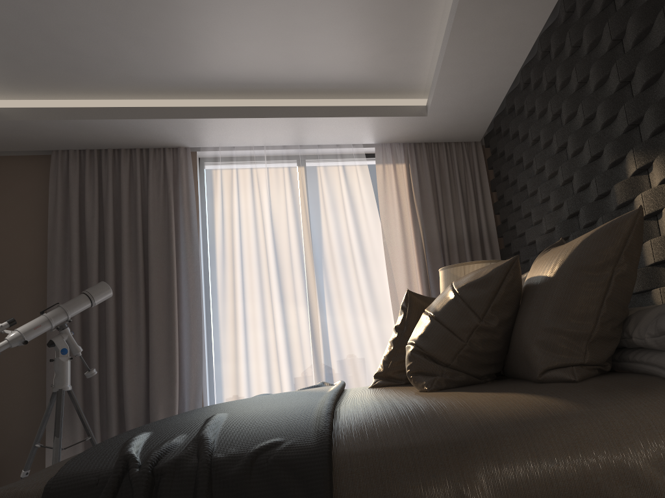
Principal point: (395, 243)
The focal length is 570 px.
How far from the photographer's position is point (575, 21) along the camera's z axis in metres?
2.97

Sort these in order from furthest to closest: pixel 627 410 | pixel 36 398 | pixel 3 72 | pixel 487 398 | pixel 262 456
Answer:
pixel 36 398 → pixel 3 72 → pixel 487 398 → pixel 627 410 → pixel 262 456

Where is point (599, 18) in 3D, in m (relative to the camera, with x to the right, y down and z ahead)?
(0.95, -1.04, 2.64)

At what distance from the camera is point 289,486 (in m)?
1.12

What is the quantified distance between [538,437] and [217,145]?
3.91 meters

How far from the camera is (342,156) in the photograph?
4.80 metres

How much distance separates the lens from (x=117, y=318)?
4.13m

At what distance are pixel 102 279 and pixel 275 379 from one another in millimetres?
1454

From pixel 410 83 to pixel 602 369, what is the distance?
3.04 m

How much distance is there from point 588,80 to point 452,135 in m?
2.05

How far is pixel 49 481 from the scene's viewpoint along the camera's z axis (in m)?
1.15

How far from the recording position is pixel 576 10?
293 cm

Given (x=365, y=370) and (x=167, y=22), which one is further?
(x=365, y=370)

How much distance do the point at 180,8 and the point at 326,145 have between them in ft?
6.10

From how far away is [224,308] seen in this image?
4.32 meters

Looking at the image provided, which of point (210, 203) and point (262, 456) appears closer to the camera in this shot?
point (262, 456)

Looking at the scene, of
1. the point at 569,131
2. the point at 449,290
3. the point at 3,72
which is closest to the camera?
the point at 449,290

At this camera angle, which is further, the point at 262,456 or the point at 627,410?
the point at 627,410

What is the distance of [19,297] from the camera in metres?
4.11

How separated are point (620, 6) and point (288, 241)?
9.59 ft

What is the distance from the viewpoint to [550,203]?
3.58m

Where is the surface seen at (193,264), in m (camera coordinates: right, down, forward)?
(-1.52, 0.16, 4.30)

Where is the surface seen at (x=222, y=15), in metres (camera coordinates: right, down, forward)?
(-0.96, -1.27, 3.17)
